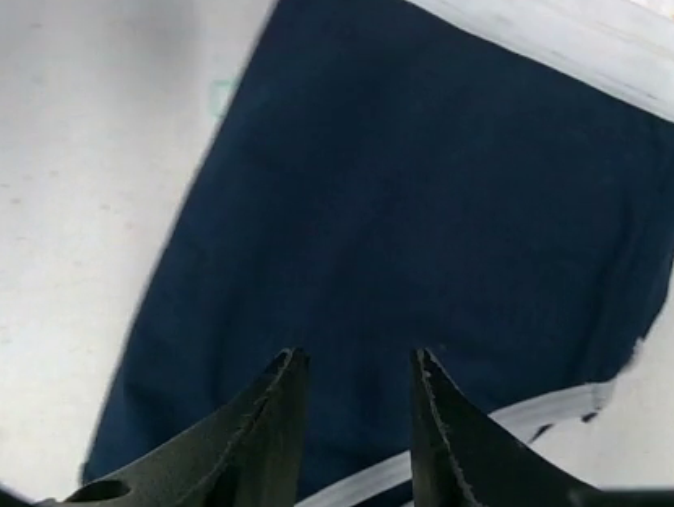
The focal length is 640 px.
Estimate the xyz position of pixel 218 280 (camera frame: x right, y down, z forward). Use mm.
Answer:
(-36, 8, 200)

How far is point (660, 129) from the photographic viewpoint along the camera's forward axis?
191 millimetres

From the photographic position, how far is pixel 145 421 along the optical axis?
208 mm

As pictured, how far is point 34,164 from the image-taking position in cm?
22.2

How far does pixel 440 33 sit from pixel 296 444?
13.4 centimetres

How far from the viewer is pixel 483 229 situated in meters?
0.193

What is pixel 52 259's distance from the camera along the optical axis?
22.4 cm

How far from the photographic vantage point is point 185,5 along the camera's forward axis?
21.0cm

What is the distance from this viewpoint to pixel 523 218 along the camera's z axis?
0.192 m

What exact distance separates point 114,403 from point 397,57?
0.145 metres

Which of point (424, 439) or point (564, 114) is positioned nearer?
point (424, 439)

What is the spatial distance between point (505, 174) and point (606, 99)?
4.1 centimetres

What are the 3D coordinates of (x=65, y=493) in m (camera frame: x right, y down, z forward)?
(-0.095, 0.085, 0.231)

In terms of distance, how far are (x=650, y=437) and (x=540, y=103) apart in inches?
4.55

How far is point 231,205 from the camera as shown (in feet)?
0.659

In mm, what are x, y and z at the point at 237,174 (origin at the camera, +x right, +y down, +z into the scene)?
(-31, -25, 202)

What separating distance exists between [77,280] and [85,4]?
9.2 centimetres

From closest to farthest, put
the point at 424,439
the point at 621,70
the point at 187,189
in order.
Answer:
the point at 424,439, the point at 621,70, the point at 187,189

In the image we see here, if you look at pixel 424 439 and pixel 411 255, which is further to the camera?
pixel 411 255

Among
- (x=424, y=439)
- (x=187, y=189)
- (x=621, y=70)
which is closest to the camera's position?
(x=424, y=439)

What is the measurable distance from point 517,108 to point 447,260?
0.052 m

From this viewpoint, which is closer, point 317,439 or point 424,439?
point 424,439

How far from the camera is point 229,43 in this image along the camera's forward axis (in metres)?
0.209
